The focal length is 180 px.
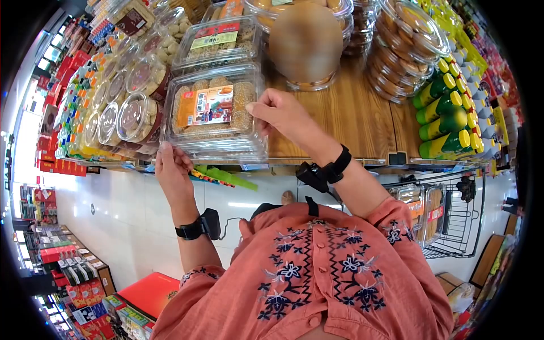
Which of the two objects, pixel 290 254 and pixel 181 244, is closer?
pixel 290 254

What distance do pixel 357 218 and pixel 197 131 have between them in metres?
0.352

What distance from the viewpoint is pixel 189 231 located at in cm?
33.1

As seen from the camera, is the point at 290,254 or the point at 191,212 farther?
the point at 191,212

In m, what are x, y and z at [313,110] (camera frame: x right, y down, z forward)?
(0.173, -0.196, 0.550)

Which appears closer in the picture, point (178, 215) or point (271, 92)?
point (271, 92)

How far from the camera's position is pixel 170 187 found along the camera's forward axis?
1.016ft

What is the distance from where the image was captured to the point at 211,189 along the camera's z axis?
1.454 metres

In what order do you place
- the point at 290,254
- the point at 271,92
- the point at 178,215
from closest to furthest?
the point at 290,254 < the point at 271,92 < the point at 178,215

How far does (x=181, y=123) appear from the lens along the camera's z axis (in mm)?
321

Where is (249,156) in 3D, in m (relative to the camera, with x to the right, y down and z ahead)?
(-0.038, -0.036, 0.532)

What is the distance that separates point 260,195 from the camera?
135.1 cm

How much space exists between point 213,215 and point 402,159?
2.134 feet

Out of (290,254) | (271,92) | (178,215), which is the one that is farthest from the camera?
(178,215)

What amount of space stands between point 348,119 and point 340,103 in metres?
0.066

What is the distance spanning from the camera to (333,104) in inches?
21.24

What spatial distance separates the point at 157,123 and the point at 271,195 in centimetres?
113.2

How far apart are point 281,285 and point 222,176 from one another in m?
0.659

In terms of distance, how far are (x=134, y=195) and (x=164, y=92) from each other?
1.701 metres

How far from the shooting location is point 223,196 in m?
1.452

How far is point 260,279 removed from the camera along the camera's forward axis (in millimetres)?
186

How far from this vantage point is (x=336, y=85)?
541 mm

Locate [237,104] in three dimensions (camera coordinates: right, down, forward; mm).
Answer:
(-46, -120, 309)
